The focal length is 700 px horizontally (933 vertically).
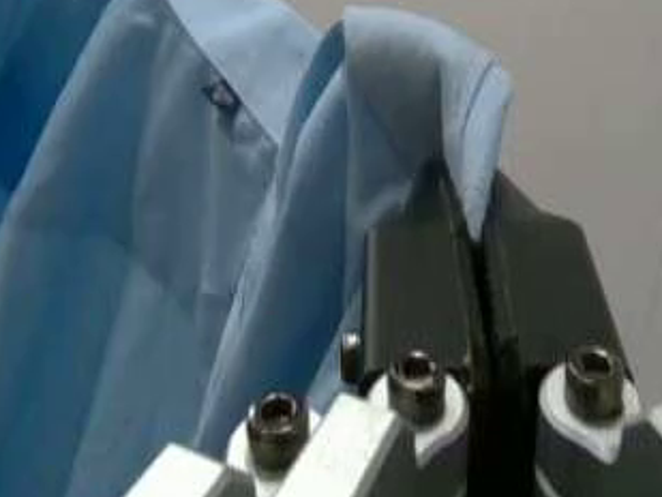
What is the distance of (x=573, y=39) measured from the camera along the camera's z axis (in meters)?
0.707

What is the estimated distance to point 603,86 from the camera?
2.195 ft

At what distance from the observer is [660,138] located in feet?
2.007

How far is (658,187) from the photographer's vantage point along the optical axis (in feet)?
1.989

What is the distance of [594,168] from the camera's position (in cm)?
66.4

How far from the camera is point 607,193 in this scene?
2.128 ft

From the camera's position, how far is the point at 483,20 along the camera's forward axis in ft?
2.663

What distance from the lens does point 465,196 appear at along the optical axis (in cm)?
12.4

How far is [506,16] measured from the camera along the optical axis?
2.580ft
